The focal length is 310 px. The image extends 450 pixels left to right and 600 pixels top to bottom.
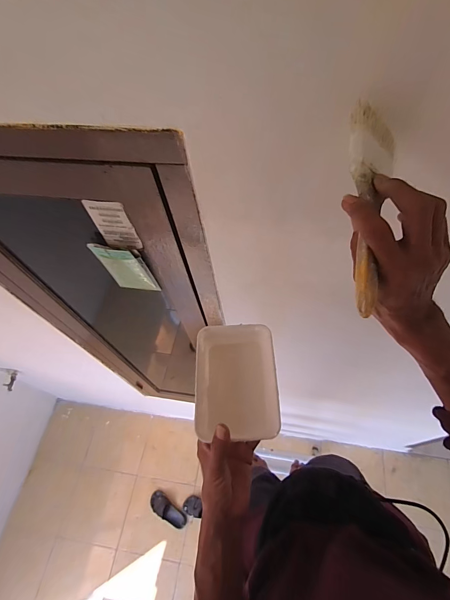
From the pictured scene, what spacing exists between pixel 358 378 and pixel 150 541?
1746mm

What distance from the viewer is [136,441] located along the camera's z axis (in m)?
2.214

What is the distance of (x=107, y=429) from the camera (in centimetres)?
229.6

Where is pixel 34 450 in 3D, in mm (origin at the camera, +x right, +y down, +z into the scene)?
(-1381, 1097, 2284)

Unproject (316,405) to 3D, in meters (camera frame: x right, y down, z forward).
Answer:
(0.392, 0.450, 1.287)

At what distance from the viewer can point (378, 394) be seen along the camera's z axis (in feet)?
3.590

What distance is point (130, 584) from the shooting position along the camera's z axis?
183.9 centimetres

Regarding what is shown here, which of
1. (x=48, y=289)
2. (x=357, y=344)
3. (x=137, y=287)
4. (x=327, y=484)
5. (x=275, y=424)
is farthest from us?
(x=357, y=344)

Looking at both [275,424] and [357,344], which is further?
[357,344]

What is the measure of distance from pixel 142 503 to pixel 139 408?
2.145 feet

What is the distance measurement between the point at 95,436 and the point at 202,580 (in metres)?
2.236

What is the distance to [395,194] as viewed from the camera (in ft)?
0.849

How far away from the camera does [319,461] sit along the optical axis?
3.056 feet

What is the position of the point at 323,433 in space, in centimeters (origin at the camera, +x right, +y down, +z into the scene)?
(44.0, 59.6, 134.2)

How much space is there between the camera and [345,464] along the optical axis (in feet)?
2.957

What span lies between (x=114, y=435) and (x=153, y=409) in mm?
317

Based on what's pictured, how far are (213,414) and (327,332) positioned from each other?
811 millimetres

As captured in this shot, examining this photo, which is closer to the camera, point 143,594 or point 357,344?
point 357,344

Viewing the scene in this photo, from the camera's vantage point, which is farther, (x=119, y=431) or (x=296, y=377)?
(x=119, y=431)

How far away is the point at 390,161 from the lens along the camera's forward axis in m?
0.299

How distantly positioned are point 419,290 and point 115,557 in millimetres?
2481

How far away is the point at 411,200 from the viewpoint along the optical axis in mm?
249

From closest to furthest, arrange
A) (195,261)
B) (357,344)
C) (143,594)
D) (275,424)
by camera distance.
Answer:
(275,424) → (195,261) → (357,344) → (143,594)
